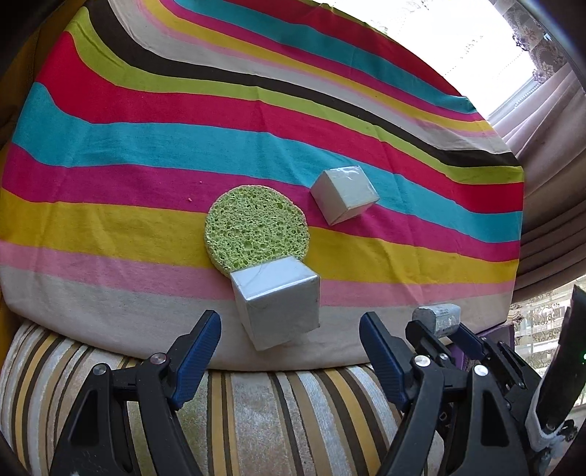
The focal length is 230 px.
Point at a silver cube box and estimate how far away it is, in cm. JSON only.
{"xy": [277, 294], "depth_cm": 11.5}
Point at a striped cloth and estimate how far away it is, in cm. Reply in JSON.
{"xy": [157, 106], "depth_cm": 18.6}
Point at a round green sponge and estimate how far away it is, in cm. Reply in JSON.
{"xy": [253, 225], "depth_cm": 15.9}
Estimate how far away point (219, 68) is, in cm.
24.2
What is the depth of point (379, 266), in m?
0.20
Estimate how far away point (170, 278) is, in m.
0.14
